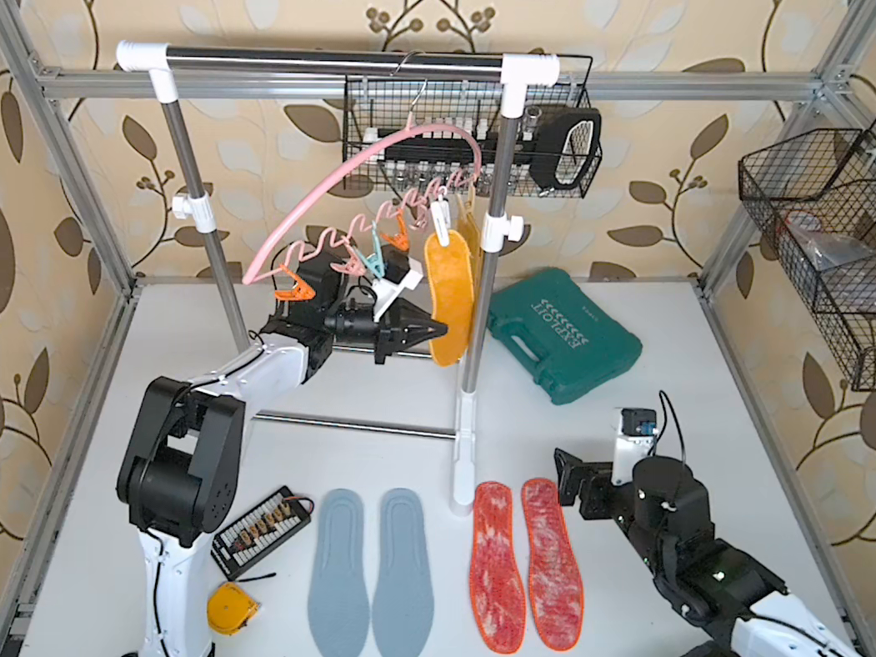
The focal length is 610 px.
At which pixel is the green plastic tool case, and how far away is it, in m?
(548, 321), 1.099 m
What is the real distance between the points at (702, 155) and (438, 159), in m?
0.501
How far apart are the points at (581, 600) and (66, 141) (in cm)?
105.9
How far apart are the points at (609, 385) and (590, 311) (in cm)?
14.2
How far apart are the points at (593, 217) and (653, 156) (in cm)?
14.6
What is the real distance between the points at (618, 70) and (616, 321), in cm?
42.0
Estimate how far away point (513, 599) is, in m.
0.841
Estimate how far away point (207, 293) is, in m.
0.877
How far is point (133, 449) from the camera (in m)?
0.560
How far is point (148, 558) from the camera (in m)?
0.586
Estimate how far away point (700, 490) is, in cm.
59.7
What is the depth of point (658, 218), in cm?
113.7
